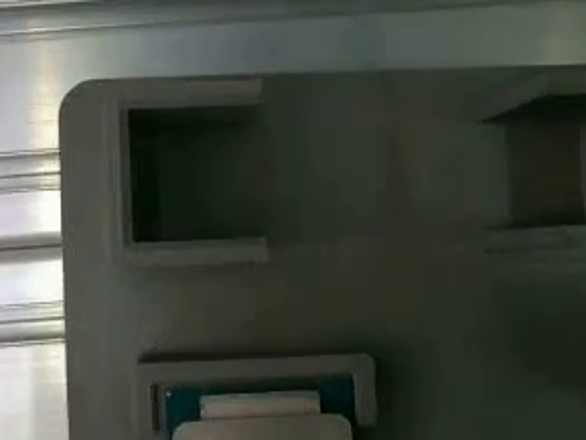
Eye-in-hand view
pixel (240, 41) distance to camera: 21.2 centimeters
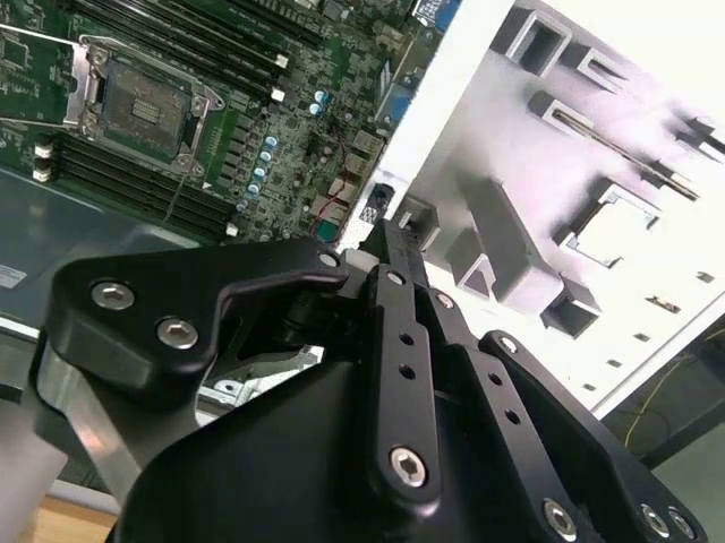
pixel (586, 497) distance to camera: 8.6 centimeters
